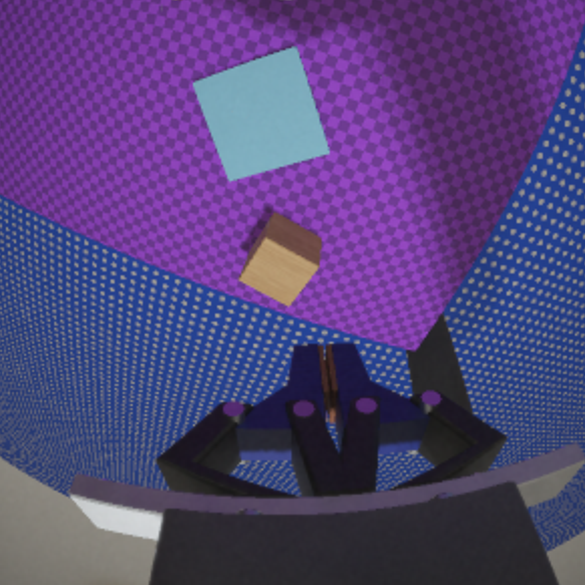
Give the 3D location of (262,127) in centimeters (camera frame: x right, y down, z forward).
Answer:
(-2.8, -15.0, 33.3)

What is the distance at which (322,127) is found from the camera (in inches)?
13.04

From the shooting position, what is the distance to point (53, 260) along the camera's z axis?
1384 millimetres

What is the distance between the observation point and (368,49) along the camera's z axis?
286mm

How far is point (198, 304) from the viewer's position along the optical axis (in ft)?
4.581

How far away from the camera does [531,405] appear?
63.57 inches

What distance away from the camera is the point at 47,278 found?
145.1cm

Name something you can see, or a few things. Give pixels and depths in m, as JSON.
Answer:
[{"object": "tile", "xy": [262, 115], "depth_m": 0.326}, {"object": "cube", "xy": [282, 260], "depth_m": 0.357}]

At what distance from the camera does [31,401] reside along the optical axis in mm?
2159

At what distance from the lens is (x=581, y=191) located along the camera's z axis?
0.992 metres
